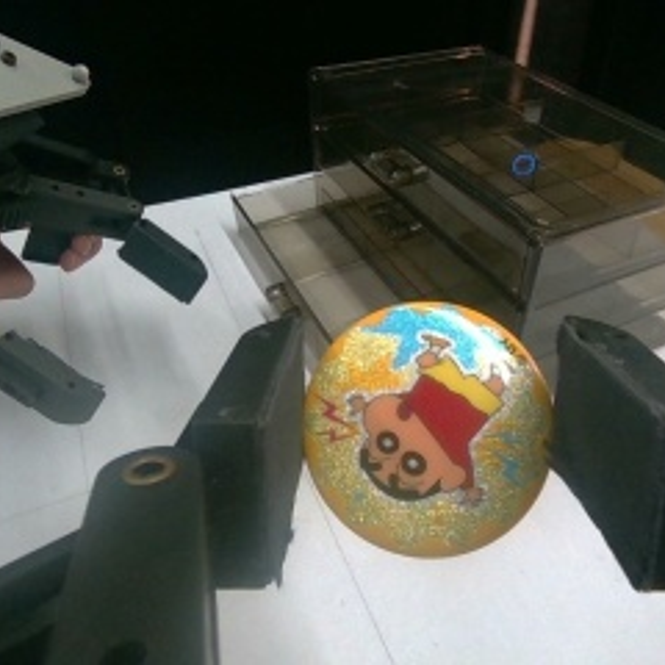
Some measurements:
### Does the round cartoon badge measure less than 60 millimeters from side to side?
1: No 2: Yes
2

